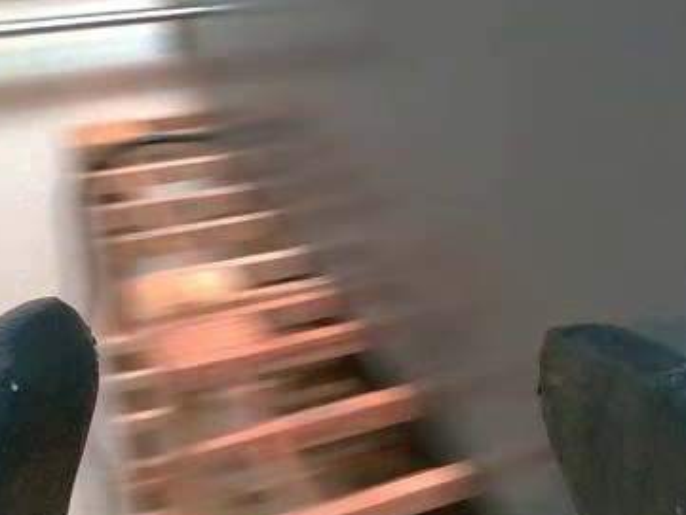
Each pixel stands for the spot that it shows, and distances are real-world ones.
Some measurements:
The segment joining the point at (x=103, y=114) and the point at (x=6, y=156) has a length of 0.076 m.
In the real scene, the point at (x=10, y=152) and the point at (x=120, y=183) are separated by 0.112 m, point to point.
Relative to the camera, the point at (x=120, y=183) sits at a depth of 0.485 m.
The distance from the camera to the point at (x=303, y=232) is 0.393 m.
